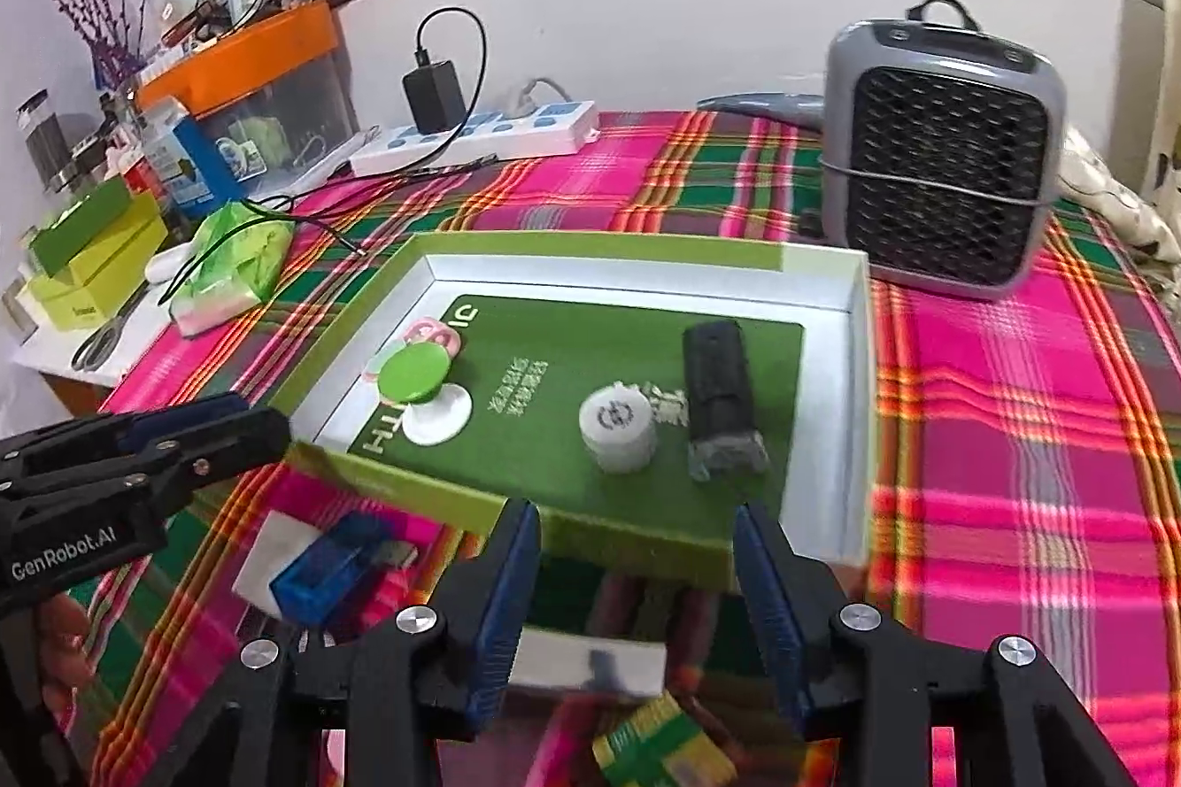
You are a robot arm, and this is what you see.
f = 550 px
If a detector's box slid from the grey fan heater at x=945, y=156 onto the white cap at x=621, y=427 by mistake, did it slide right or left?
left
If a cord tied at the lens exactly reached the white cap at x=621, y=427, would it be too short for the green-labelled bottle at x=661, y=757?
no
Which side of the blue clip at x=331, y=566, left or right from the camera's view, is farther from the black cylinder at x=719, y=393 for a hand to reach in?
left
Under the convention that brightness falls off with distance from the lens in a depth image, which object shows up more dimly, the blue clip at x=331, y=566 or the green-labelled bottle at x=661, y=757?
the blue clip
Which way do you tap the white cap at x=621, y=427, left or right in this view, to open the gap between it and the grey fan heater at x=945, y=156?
left
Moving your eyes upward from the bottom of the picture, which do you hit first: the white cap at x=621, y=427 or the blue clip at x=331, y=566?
the blue clip
